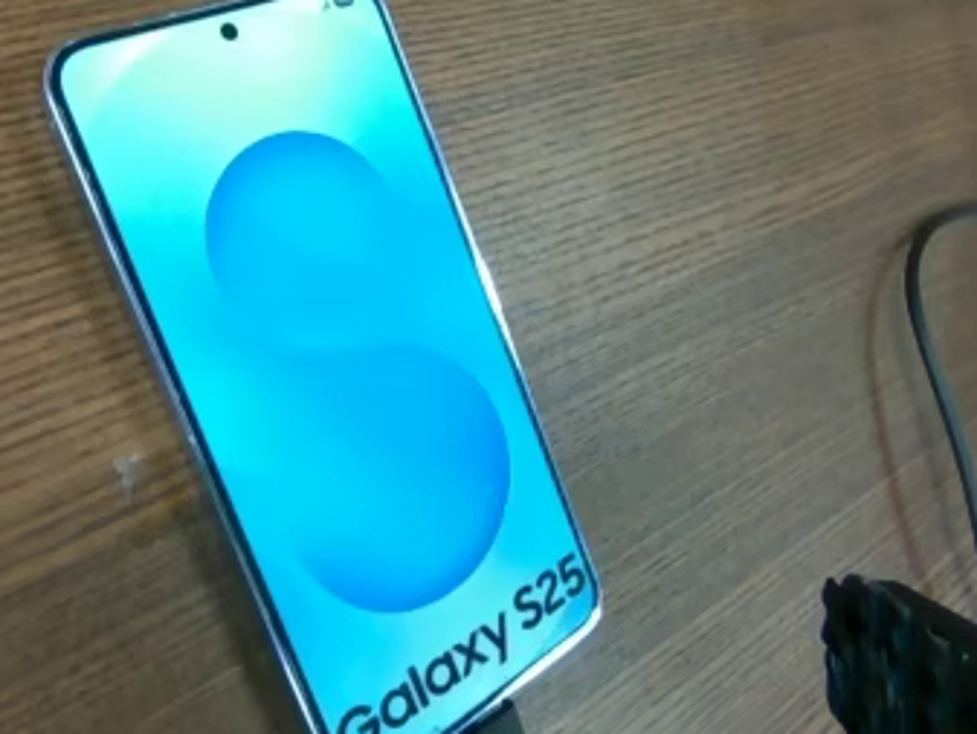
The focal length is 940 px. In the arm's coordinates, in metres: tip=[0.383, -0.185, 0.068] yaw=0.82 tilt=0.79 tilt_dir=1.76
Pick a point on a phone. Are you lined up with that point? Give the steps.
Phone: pixel (242, 120)
Where the gripper would land if lowered straight down: (165, 538)
Offset right in the image ≈ 0.008 m
Offset up in the image ≈ 0.075 m
Image right, in the arm's axes = (cos(yaw), sin(yaw)) = (cos(0.82), sin(0.82)) = (0.682, 0.731)
Image up, in the arm's axes = (-sin(yaw), cos(yaw)) = (-0.731, 0.682)
Move = offset right * image right + offset up * image up = 0.008 * (0.682, 0.731) + 0.075 * (-0.731, 0.682) = (-0.049, 0.057) m
Target = tip + move = (0.383, -0.185) + (-0.049, 0.057) = (0.334, -0.128) m
Distance to move = sqrt((-0.049)^2 + 0.057^2) = 0.075 m
Lined up (within 0.02 m)? 0.075 >= 0.02, so no
